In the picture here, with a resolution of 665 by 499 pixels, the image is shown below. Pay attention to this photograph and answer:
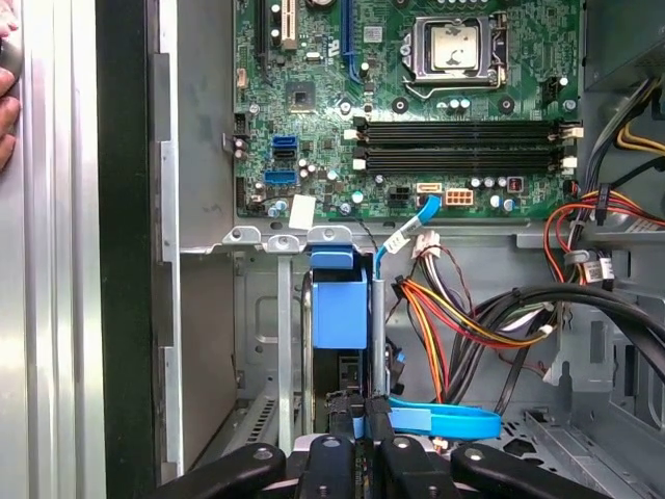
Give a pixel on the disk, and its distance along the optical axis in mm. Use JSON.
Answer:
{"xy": [340, 312], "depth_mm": 161}

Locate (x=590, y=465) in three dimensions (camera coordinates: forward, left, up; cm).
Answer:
(24.5, -15.6, -12.7)

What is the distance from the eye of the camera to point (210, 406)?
249 millimetres

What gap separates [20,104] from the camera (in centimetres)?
32.3

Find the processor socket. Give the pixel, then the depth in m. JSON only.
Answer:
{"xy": [455, 47], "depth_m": 0.287}

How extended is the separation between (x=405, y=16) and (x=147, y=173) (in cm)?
23.7

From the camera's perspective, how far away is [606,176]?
0.981 feet

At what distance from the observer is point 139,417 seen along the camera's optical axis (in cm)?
14.8

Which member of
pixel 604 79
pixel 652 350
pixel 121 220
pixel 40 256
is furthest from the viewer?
pixel 40 256

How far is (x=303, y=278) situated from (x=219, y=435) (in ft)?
0.49

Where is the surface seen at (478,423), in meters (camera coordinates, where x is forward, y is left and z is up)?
(0.168, -0.060, -0.070)

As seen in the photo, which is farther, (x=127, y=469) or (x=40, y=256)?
(x=40, y=256)

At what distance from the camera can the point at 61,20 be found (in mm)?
321

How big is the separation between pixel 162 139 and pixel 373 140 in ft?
0.56

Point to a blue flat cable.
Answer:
(442,421)

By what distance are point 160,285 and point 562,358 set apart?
0.24 metres

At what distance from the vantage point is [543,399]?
0.31 metres

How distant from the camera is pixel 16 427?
1.099 feet

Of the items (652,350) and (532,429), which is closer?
(652,350)

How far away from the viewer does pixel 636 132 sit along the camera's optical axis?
29.7 cm
